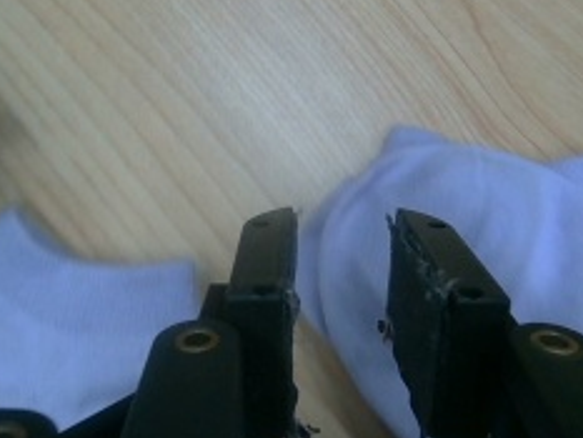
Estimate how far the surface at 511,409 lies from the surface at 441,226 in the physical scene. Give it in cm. about 3.5 centimeters
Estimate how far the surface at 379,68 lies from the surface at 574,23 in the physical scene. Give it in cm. about 7.2 centimeters
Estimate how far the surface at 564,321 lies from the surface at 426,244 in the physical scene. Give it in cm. about 6.5 centimeters
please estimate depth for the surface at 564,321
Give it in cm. about 13.1 centimeters
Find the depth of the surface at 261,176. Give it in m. about 0.162 meters
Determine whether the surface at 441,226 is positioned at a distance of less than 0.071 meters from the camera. no
